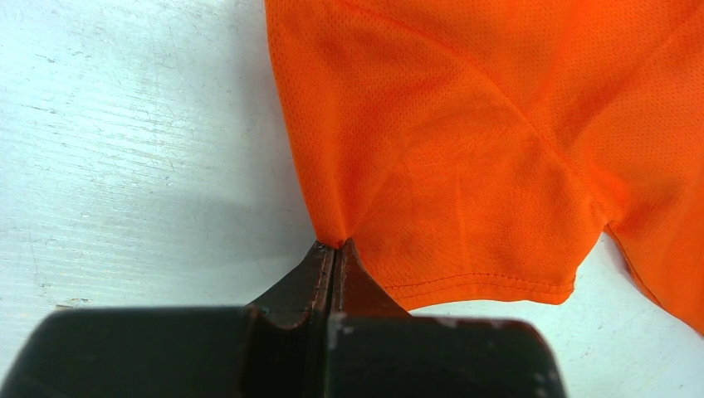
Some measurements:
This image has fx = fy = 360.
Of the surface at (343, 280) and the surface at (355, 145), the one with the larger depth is the surface at (355, 145).
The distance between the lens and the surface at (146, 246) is 13.2 cm.
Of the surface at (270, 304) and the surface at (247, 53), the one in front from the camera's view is the surface at (270, 304).
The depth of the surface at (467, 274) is 17.7 cm.
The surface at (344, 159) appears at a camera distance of 13.5 cm.
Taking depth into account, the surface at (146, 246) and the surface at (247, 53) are 7.9 cm apart.
